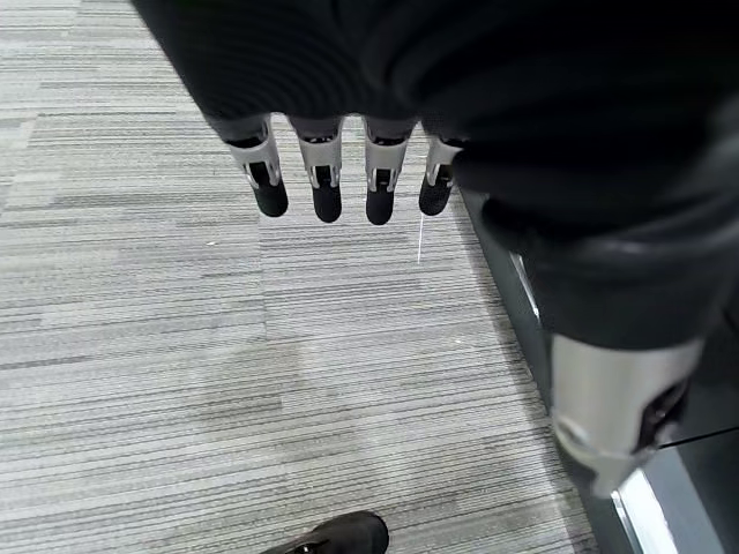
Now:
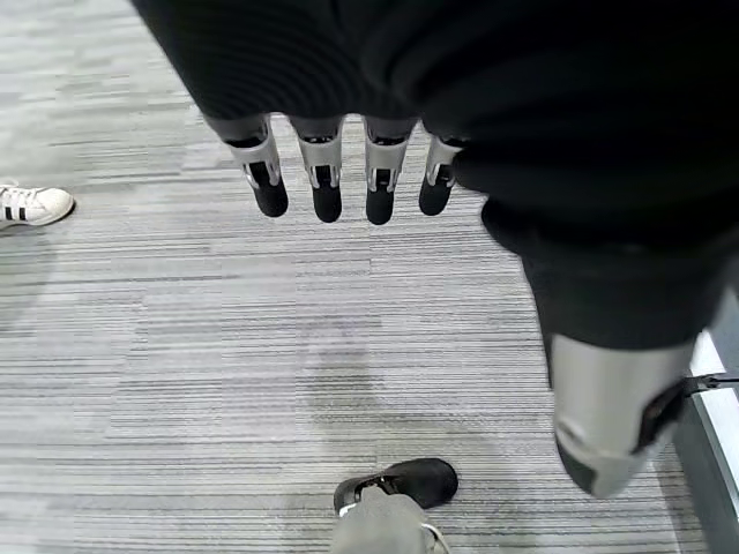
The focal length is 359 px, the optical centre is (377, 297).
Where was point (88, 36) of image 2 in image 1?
out of view
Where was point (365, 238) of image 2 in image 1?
[256, 296]
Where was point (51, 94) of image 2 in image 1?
out of view
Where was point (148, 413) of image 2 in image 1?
out of view
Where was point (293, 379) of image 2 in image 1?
[164, 498]
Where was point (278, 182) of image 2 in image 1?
on the gripper
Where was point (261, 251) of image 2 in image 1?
[116, 321]
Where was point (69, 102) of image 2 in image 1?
out of view
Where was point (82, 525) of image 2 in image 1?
out of view
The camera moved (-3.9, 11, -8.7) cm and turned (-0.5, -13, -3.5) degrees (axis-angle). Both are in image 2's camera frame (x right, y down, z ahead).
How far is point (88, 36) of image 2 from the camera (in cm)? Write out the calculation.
Match in image 1: out of view, so can't triangulate
Estimated depth ≈ 120.0 cm
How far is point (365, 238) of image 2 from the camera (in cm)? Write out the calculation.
Match in image 1: (256, 296)
Lens distortion: small
Without the rotation = (256, 296) rotated by (0.5, 13, 3.5) degrees = (342, 288)
Disparity in y = 288 - 238 = 50 px
Pixels from centre = 288 - 297 = -9 px
Depth = (focal length × move down - pixels from centre × move ahead) / disparity = (359 × 11 - (-9) × (-8.7)) / 50 = (3949 - 78.3) / 50 = 3870.7 / 50 = 77.4 cm
